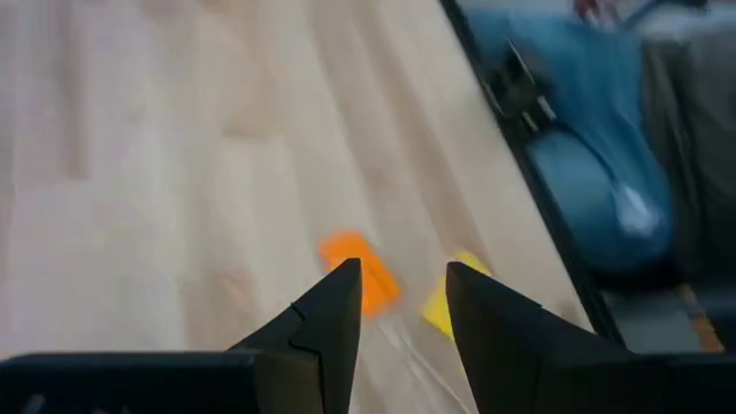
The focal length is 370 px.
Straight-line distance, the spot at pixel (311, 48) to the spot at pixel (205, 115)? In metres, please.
0.120 meters

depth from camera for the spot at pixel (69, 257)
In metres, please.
0.236 meters

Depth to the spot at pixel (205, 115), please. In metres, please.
0.298 meters

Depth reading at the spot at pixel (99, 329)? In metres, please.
0.225 meters

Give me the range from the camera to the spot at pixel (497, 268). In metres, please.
0.307 meters

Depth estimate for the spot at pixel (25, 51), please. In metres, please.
0.281 meters

